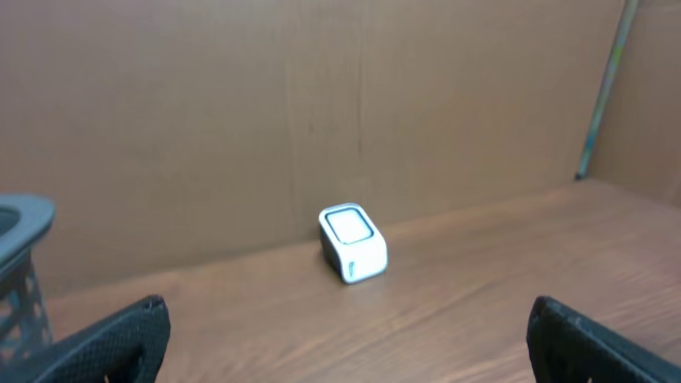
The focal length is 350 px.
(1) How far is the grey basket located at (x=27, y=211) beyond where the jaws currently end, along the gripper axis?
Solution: around 158 millimeters
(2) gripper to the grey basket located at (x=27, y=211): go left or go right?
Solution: left
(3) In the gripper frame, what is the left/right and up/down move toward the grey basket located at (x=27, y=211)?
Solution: left: 241 millimeters / down: 56 millimeters
